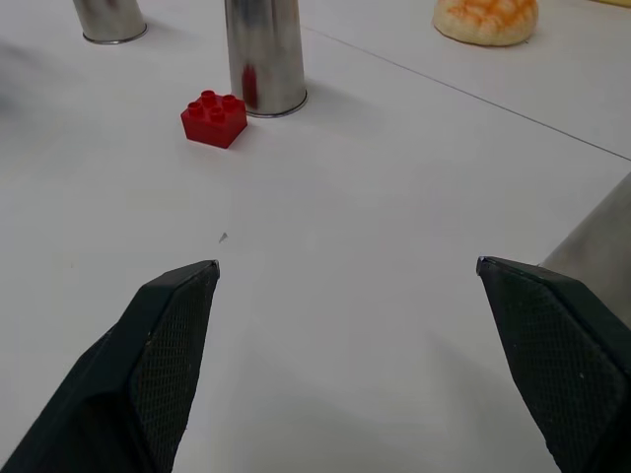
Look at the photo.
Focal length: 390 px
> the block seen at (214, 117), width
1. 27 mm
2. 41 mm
2
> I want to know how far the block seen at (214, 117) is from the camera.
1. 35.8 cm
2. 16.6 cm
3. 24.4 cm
3
